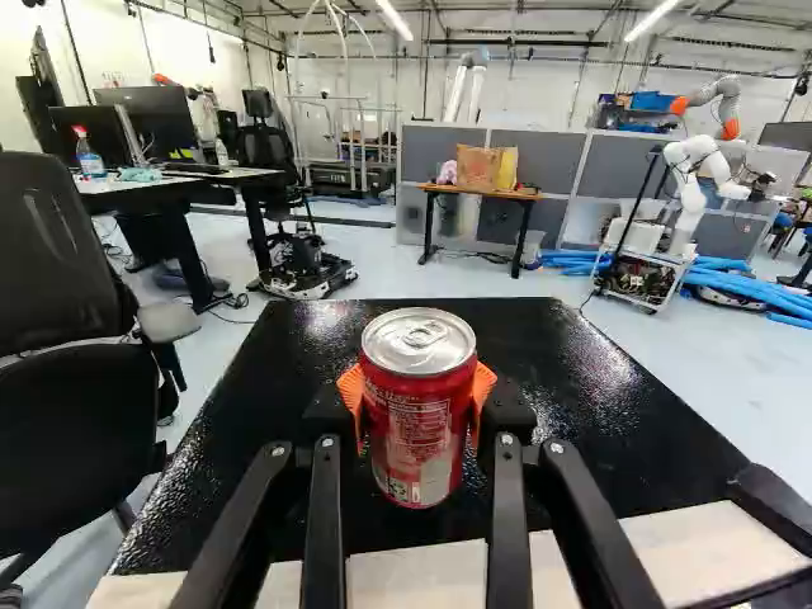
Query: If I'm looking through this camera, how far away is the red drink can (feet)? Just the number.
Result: 0.5
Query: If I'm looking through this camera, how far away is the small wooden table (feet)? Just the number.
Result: 7.5
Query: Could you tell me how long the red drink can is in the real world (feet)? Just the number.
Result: 0.4
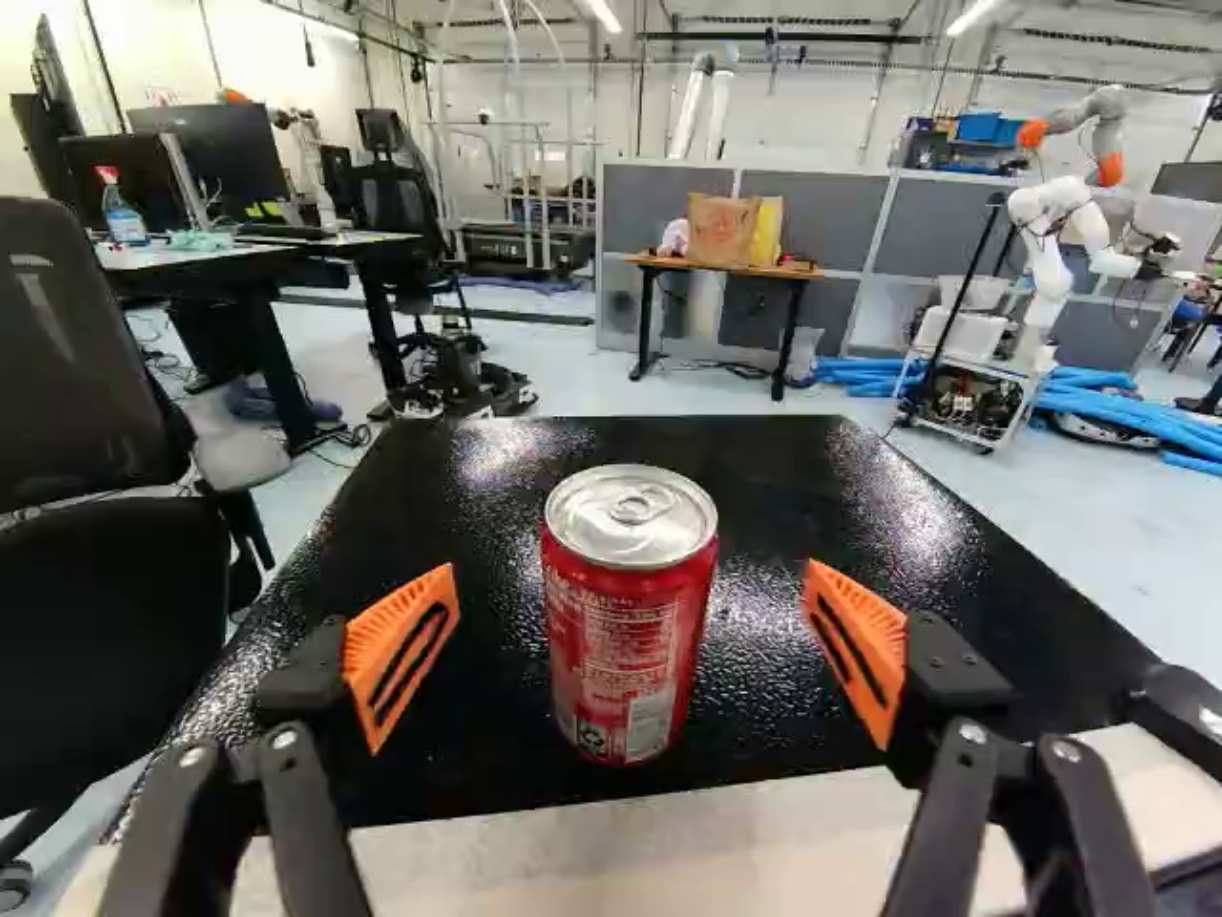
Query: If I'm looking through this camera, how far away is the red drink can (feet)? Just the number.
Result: 0.5
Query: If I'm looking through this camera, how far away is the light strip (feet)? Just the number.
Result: 0.5
